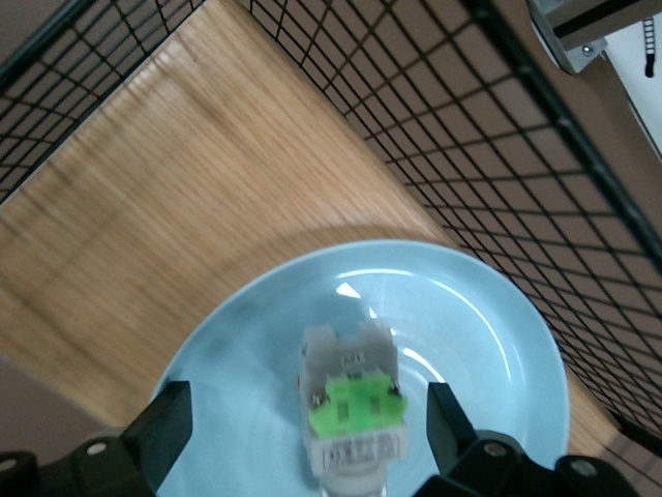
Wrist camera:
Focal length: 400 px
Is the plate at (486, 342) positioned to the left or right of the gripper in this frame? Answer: right
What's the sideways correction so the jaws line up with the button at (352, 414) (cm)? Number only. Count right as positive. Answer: 1.7
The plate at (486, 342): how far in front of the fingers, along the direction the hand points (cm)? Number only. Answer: 2.1
